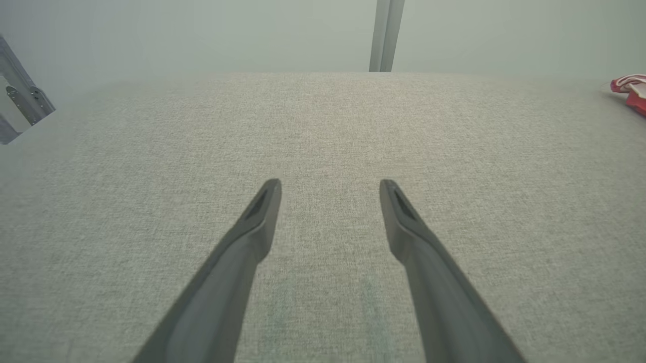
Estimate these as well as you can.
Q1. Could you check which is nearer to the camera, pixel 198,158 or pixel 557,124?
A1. pixel 198,158

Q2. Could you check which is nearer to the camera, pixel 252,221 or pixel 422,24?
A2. pixel 252,221

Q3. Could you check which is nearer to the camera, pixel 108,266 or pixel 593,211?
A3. pixel 108,266

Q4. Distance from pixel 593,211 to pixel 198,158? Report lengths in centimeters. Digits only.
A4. 31.2

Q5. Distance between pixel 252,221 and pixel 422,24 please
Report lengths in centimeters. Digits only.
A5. 72.7

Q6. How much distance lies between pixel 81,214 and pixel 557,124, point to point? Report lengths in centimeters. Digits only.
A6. 44.9

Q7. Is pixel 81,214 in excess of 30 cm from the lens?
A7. No.

